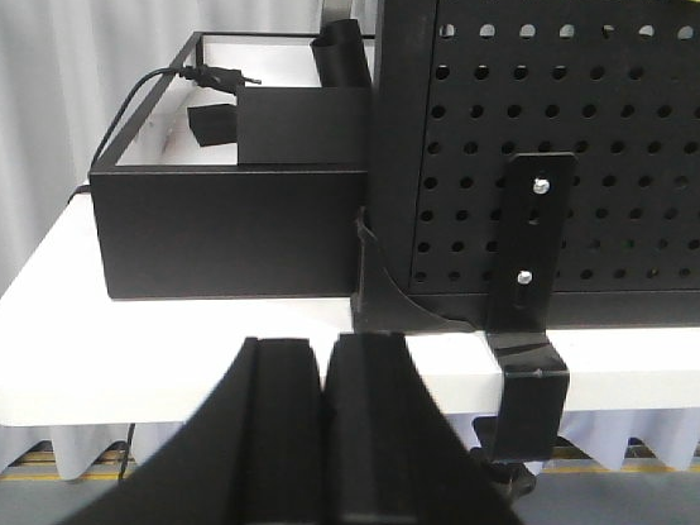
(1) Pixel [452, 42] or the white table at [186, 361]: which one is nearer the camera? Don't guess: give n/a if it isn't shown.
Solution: pixel [452, 42]
